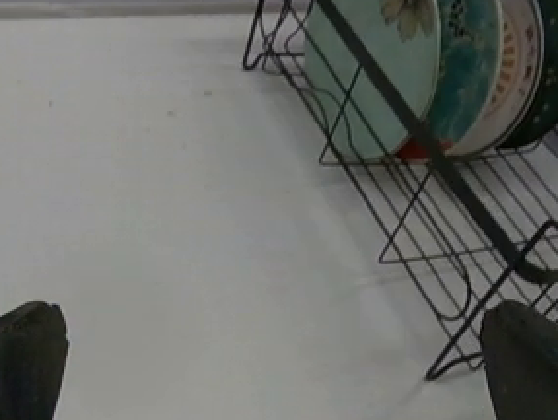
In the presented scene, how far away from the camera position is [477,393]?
585mm

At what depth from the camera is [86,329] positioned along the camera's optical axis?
508 mm

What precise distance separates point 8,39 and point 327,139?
30.3 centimetres

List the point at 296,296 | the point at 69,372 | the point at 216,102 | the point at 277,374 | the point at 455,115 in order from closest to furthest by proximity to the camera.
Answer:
1. the point at 69,372
2. the point at 277,374
3. the point at 296,296
4. the point at 455,115
5. the point at 216,102

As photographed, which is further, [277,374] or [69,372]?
[277,374]

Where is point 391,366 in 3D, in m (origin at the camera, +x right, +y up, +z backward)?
(0.086, -0.120, -0.576)

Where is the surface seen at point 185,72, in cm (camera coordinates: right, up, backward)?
(-8.9, 13.1, -73.9)

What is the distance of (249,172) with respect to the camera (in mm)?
671

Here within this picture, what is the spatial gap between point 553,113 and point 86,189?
424 millimetres

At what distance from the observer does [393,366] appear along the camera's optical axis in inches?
22.69

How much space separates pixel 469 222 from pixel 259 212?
0.719 feet

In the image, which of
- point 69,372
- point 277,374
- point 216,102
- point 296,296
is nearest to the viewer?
point 69,372

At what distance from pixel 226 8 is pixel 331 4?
25.2cm

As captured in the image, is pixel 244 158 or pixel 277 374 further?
pixel 244 158

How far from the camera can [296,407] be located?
0.521 meters

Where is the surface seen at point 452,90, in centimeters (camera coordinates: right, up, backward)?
(14.8, 10.2, -64.7)

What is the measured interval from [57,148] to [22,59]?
0.113 meters

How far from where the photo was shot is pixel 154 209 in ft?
1.979

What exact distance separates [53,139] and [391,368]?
1.062 feet

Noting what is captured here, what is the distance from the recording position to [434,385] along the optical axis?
57.6cm

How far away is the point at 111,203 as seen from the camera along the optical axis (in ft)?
1.945

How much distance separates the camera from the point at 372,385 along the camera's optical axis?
55.5 cm

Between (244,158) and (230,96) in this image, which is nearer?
(244,158)
